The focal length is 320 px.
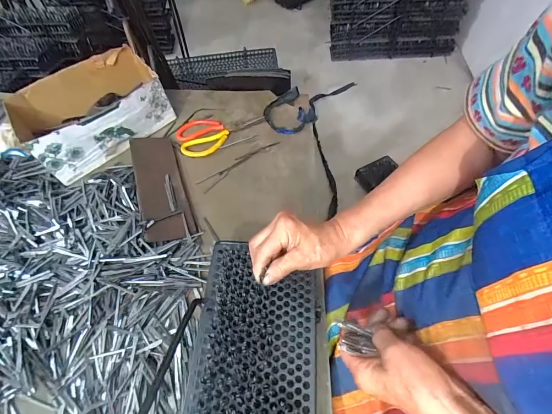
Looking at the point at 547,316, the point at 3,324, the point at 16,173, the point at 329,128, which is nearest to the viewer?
the point at 547,316

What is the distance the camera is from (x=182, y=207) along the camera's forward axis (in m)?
0.568

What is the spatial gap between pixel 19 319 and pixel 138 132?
401 mm

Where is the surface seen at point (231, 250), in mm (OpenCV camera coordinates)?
(-64, 61, 441)

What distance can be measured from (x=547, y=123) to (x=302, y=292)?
291 mm

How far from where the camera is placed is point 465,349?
288mm

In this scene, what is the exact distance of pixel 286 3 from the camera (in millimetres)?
1970

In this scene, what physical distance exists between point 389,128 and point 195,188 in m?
1.037

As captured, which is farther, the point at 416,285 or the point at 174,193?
the point at 174,193

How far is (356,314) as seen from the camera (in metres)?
0.455

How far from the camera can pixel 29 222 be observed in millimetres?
574

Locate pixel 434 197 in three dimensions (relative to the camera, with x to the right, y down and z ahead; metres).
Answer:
(0.180, -0.010, 0.371)

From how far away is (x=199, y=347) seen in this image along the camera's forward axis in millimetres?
376

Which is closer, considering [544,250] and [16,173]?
[544,250]

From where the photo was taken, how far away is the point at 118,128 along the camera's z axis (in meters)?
0.623

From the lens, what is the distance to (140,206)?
54.2 cm

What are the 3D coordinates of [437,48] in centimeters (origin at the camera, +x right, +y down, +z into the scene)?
(74.1, -73.2, 149.9)

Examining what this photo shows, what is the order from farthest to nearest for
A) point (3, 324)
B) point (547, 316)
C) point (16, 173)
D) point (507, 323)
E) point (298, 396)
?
point (16, 173)
point (3, 324)
point (298, 396)
point (507, 323)
point (547, 316)

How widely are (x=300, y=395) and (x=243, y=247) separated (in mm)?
192

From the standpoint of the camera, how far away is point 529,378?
23.1cm

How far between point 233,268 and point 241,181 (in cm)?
22.9

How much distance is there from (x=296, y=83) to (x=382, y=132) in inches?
19.64
